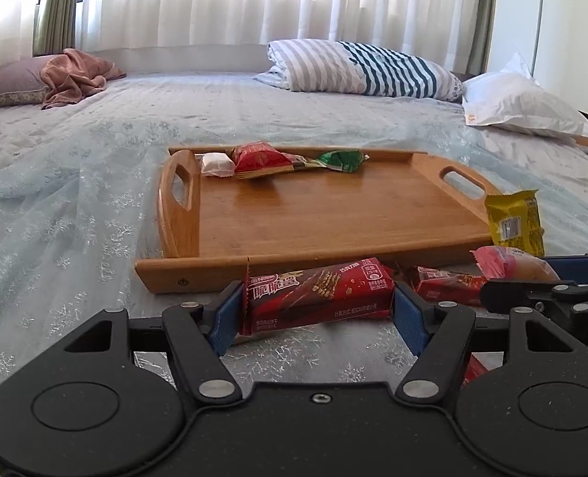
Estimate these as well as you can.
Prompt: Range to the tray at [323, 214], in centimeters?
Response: about 32.9 centimeters

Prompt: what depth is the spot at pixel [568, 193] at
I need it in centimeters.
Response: about 44.5 centimeters

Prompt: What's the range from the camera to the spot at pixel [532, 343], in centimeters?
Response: about 7.8 centimeters

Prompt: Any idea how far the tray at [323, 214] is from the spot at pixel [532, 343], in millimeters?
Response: about 260 millimeters

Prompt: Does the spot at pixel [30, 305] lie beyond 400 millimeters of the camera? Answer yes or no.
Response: no

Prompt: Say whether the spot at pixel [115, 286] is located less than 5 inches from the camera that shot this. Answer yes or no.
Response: no

